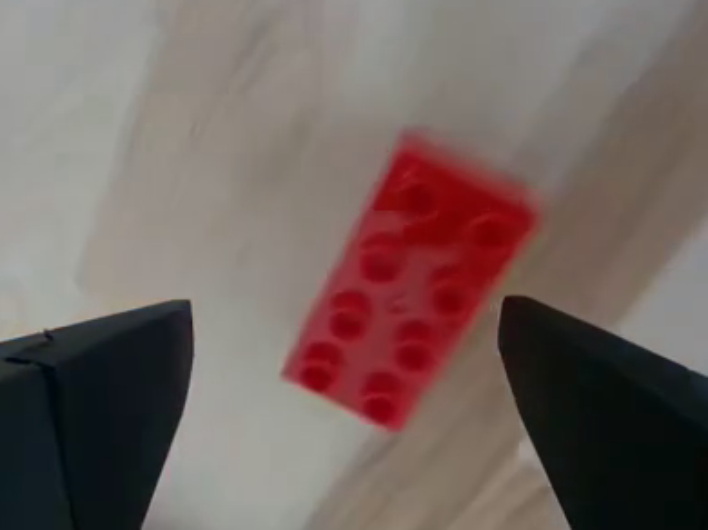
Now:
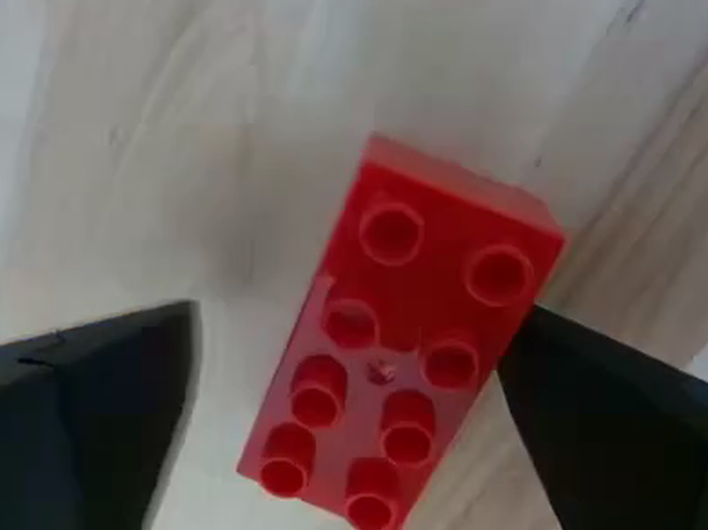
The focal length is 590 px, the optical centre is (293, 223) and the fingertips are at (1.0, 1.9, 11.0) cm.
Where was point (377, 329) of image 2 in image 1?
[397, 273]
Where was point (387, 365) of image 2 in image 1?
[402, 300]
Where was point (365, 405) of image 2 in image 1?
[383, 329]
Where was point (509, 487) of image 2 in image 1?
[488, 398]
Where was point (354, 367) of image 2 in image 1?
[377, 300]
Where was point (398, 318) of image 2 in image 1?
[414, 264]
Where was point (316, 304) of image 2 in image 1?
[354, 248]
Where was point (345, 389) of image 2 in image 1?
[369, 315]
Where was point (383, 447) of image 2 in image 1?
[394, 359]
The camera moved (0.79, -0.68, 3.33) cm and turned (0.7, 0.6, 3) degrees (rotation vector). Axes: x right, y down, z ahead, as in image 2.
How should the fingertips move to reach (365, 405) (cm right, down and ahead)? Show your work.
Same point in image 1: (383, 329)
Lens distortion: small
Corrected for the turn = (383, 329) rotated by (-0.7, -0.6, -3) degrees = (382, 332)
Disparity in y = 332 - 405 = -73 px
Pixels from centre = 332 - 223 = 109 px
Depth = (focal length * move down - pixels from centre * move ahead) / disparity = (590 * (-0.68) - 109 * 3.33) / (-73) = (-401.2 - 362.97) / (-73) = -764.17 / (-73) = 10.5 cm
Right of the camera = (x - centre x) * depth / focal length = (365 - 293) * 10.5 / 590 = 1.3 cm
Down from the camera = (y - centre y) * depth / focal length = (405 - 223) * 10.5 / 590 = 3.2 cm
Offset = (right, down, depth) - fingertips = (1.3, 3.2, 10.5) - (1.0, 1.9, 11.0) = (0.3, 1.3, -0.5) cm
Would closing now pinch that exact spot? maybe
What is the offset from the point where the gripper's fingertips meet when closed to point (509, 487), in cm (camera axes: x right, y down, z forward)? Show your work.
Same point in image 1: (488, 398)
Lens distortion: small
Corrected for the turn = (488, 398) rotated by (-0.7, -0.6, -3) degrees = (491, 395)
Disparity in y = 395 - 487 = -92 px
Pixels from centre = 395 - 223 = 172 px
Depth = (focal length * move down - pixels from centre * move ahead) / disparity = (590 * (-0.68) - 172 * 3.33) / (-92) = (-401.2 - 572.76) / (-92) = -973.96 / (-92) = 10.6 cm
Right of the camera = (x - centre x) * depth / focal length = (509 - 293) * 10.6 / 590 = 3.9 cm
Down from the camera = (y - centre y) * depth / focal length = (487 - 223) * 10.6 / 590 = 4.7 cm
Offset = (right, down, depth) - fingertips = (3.9, 4.7, 10.6) - (1.0, 1.9, 11.0) = (2.9, 2.8, -0.4) cm
Would closing now pinch that exact spot? no
